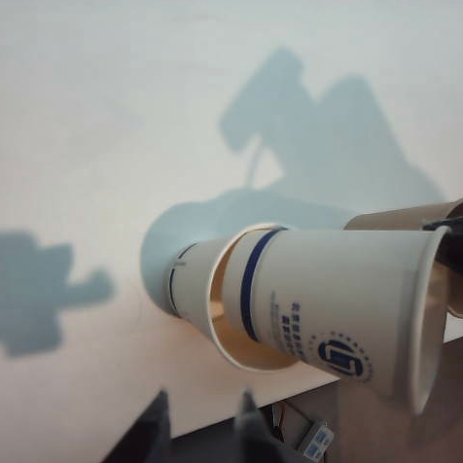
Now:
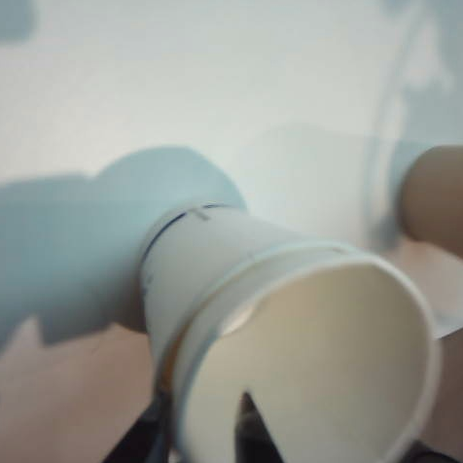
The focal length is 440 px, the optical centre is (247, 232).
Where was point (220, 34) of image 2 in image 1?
[223, 134]
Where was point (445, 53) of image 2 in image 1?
[364, 153]
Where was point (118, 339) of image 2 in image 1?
[147, 324]
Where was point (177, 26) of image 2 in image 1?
[199, 129]
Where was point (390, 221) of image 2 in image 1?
hidden
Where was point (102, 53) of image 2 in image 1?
[156, 141]
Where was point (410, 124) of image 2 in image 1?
[345, 196]
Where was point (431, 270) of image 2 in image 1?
hidden
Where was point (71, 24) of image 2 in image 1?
[141, 125]
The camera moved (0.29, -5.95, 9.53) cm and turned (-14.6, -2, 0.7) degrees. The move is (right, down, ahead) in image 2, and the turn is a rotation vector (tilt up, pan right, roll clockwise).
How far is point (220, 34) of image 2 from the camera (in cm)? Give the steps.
Match in image 1: (223, 134)
Lens distortion: small
Without the rotation = (223, 134) rotated by (14.6, 2, -0.7) degrees = (235, 7)
Parallax in y = 7 - 34 = -27 px
Pixels from centre = 7 - 232 = -225 px
Depth = (focal length × move down - pixels from centre × move ahead) / parallax = (440 × (-5.95) - (-225) × 9.53) / (-27) = (-2618 - (-2144.25)) / (-27) = -473.75 / (-27) = 17.5 cm
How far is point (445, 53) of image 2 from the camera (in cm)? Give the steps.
Match in image 1: (364, 153)
Lens distortion: small
Without the rotation = (364, 153) rotated by (14.6, 2, -0.7) degrees = (390, 26)
Parallax in x = 390 - 445 = -55 px
Pixels from centre = 390 - 247 = 143 px
Depth = (focal length × move right - pixels from centre × move ahead) / parallax = (440 × 0.29 - 143 × 9.53) / (-55) = (127.6 - 1362.79) / (-55) = -1235.19 / (-55) = 22.5 cm
